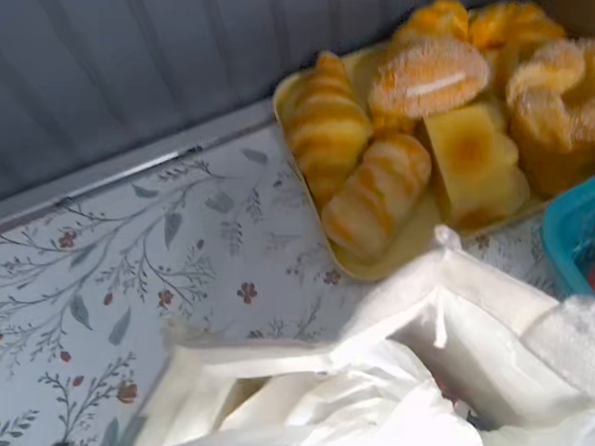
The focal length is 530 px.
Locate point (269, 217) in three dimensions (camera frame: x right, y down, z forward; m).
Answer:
(-0.023, -0.007, 0.501)

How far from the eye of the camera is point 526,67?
44.2cm

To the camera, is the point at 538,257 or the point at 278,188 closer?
the point at 538,257

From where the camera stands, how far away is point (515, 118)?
438mm

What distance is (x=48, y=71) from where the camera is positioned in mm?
458

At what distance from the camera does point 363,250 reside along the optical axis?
17.84 inches

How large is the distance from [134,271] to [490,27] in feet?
1.356

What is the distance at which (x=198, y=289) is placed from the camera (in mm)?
481

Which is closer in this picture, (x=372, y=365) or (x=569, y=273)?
(x=372, y=365)

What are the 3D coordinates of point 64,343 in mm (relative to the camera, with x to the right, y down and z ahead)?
(-190, 91, 476)

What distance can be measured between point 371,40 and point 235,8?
0.166m

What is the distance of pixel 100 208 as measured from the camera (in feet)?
1.718

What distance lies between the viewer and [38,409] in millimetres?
458

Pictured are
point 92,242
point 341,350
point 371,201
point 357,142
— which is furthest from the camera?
point 92,242

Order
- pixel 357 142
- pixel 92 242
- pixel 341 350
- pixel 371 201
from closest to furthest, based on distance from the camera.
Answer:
pixel 341 350 → pixel 371 201 → pixel 357 142 → pixel 92 242

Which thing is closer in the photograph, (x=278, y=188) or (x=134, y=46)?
(x=134, y=46)

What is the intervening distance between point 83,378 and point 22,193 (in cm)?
19.8

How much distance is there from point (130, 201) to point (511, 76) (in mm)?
367

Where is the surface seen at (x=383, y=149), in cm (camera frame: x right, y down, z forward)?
(7.8, -6.2, 46.2)

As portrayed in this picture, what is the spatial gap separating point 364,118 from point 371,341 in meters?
0.298

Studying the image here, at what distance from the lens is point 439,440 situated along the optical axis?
8.86 inches

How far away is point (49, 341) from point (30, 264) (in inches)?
2.85

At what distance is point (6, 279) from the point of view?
50.5 cm
